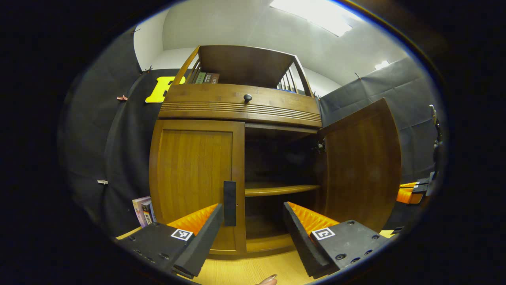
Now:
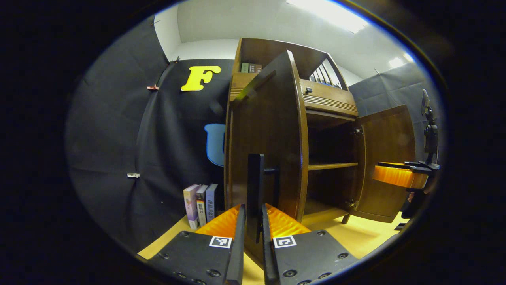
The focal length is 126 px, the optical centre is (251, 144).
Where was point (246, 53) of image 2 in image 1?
[206, 61]
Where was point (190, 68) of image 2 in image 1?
[158, 78]
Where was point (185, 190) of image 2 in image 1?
[134, 201]
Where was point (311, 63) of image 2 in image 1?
[277, 68]
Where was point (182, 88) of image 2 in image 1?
[146, 100]
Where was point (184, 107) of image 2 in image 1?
[147, 118]
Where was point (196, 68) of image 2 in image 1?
[163, 78]
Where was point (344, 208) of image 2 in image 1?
hidden
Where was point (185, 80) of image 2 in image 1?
[151, 91]
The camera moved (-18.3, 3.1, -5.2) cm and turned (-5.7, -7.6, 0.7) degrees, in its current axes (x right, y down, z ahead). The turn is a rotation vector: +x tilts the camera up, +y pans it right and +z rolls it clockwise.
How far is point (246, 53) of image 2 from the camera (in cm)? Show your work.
In image 1: (206, 61)
Lens distortion: too large to triangulate
Depth ≈ 64.1 cm
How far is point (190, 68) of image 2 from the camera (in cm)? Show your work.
In image 1: (158, 78)
Lens distortion: too large to triangulate
Depth ≈ 80.3 cm
